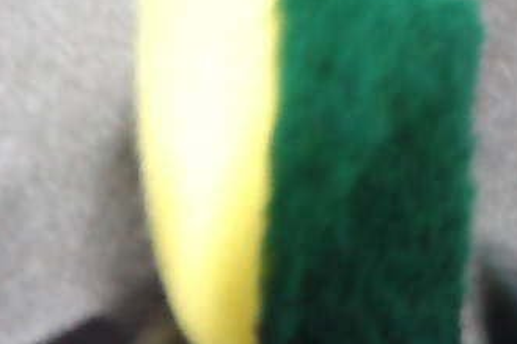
Robot, is the cloth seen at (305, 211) under 7cm from your finger tips?
Answer:
Yes.
